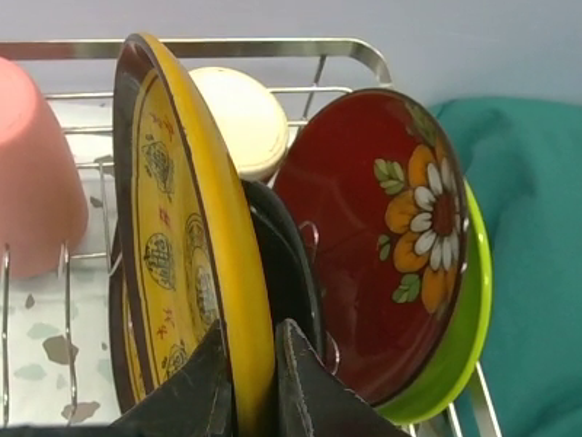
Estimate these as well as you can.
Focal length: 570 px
Taking depth into account, the surface at (79, 128) and the red floral plate at (381, 242) are 9 in apart.
Comparing the surface at (221, 421) and the surface at (402, 372), the more distant object is the surface at (402, 372).
The distance from the camera to the red floral plate at (381, 242) is 11 in.
Comparing the surface at (79, 128) with the surface at (348, 328), the object at greater depth is the surface at (79, 128).
